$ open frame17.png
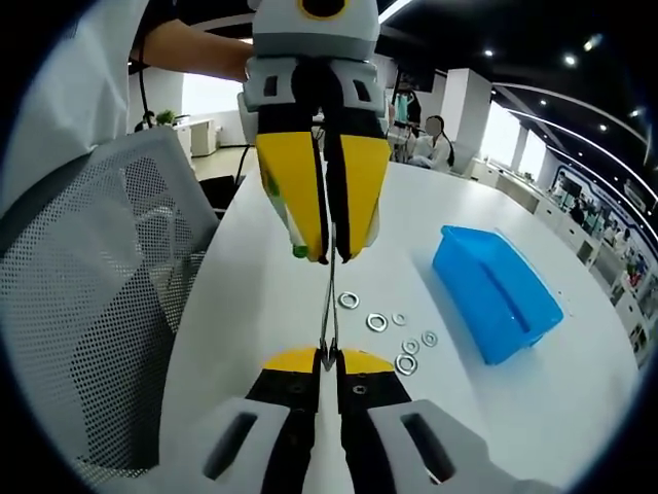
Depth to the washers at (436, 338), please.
~17.0 cm
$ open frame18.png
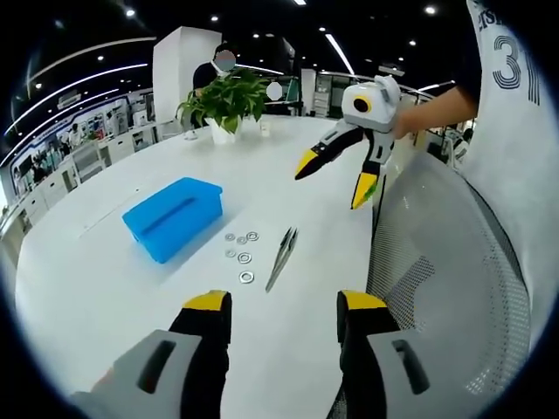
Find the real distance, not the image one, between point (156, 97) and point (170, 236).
~362.0 cm
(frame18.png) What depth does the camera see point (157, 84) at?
~212.6 cm
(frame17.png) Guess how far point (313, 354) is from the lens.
~9.8 cm
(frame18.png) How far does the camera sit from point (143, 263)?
~22.1 cm
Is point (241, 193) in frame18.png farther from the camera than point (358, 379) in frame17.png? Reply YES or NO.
YES
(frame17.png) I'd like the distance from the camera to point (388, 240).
~29.1 cm
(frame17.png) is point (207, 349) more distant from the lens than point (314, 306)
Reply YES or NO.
NO
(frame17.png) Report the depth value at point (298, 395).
~6.6 cm
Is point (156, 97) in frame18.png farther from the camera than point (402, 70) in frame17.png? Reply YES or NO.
YES
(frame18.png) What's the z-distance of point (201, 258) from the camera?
~24.4 cm
